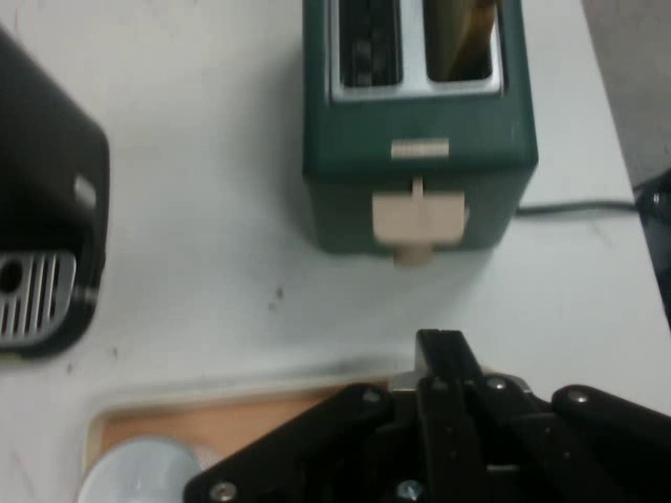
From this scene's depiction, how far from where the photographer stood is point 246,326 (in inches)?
19.12

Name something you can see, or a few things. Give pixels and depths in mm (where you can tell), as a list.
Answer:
- mug [137,475]
- tray [263,414]: 465 mm

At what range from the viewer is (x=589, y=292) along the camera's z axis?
1.550 ft

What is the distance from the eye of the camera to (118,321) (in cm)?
49.4

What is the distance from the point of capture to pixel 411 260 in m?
0.47

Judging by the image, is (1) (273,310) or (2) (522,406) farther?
(1) (273,310)

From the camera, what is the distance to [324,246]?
1.549ft

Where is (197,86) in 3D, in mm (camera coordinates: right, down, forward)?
(-119, -141, 547)

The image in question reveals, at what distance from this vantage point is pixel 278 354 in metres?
0.48

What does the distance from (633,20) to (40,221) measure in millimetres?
1204

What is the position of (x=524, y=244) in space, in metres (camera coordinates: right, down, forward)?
(0.144, -0.005, 0.487)

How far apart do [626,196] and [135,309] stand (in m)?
0.39

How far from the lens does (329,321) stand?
1.580 feet

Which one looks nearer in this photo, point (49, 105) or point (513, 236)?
point (49, 105)

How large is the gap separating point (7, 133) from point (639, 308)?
437 mm

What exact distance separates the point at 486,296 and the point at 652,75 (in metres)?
0.96

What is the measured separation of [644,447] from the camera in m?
0.12
